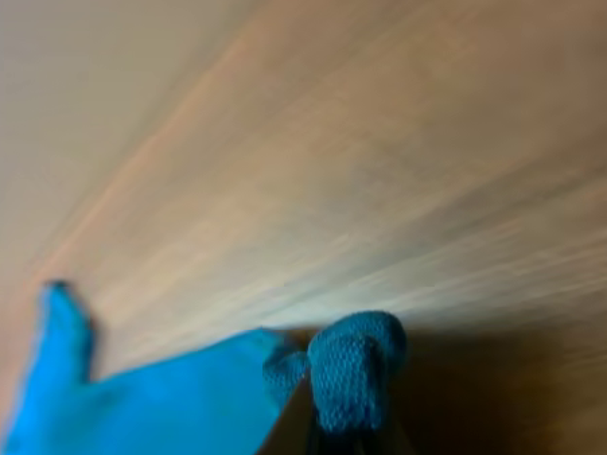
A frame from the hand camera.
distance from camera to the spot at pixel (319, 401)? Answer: 7.4 cm
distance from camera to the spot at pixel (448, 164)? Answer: 17.0 cm
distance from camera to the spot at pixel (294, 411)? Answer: 7.1 cm
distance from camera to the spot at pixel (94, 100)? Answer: 39.6 cm
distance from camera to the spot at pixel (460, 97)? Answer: 17.2 cm
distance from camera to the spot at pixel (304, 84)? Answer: 25.4 cm
